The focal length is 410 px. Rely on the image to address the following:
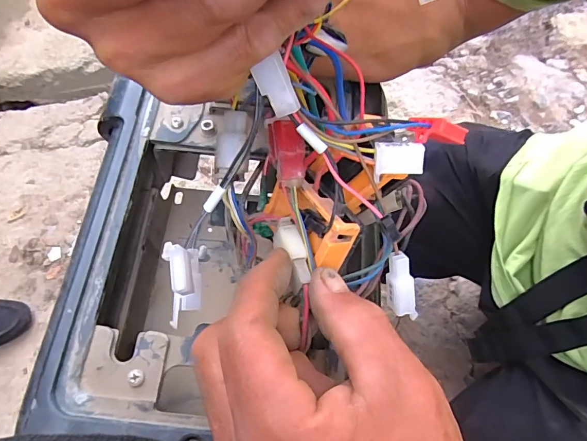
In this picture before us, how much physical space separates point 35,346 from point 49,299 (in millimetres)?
96

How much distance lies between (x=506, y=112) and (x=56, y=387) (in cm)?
115.0

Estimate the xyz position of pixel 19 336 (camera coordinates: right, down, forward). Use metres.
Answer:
(-0.524, 0.221, 0.765)

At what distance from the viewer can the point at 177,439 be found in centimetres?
19.4

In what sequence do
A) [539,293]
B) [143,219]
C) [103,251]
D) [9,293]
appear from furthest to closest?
[9,293], [539,293], [143,219], [103,251]

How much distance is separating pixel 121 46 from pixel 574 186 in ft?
1.519

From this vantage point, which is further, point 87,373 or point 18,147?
point 18,147

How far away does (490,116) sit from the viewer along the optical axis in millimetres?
1065

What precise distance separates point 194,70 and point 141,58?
17 mm

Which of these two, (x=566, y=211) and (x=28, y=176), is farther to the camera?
(x=28, y=176)

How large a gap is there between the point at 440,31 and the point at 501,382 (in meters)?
0.356

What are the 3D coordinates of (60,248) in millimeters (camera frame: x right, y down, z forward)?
(-507, 61, 872)

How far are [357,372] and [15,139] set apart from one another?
121.1 centimetres

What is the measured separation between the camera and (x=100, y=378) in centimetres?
20.7

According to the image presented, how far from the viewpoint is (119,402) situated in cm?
20.2

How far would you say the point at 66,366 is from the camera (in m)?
0.207

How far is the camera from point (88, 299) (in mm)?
223

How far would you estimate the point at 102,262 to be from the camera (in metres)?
0.233

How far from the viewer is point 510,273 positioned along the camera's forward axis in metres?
0.460

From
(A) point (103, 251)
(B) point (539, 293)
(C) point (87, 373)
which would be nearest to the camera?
(C) point (87, 373)

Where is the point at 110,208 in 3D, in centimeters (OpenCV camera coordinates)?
(-11.2, -0.7, 24.8)

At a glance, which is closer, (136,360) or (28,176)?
(136,360)

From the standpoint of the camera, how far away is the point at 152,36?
12.6 cm
